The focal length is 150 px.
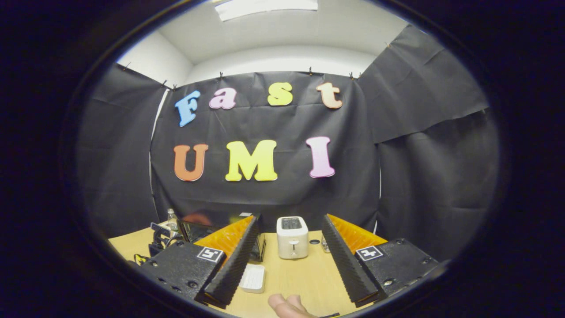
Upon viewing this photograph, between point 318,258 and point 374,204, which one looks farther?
point 374,204

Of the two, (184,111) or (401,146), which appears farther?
(184,111)

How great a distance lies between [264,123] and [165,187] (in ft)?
3.24

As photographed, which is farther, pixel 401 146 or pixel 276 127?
pixel 276 127

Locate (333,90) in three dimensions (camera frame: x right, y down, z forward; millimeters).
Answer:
(397, -662, 978)

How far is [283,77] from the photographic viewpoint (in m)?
1.00

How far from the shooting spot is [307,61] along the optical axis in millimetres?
1062

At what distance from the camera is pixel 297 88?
3.275 ft

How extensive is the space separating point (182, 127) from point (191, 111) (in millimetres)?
180

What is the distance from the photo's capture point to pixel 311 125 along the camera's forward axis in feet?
3.11

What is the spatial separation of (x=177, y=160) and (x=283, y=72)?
1209 millimetres

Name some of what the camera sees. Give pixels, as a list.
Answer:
- oven (207, 230)

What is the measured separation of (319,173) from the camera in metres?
0.89

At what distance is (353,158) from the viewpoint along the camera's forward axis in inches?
35.48

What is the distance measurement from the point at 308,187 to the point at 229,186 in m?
0.52

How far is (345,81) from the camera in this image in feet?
3.28

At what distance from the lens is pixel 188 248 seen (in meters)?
0.06

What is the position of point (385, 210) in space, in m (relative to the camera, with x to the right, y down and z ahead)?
(0.667, 0.364, 0.711)
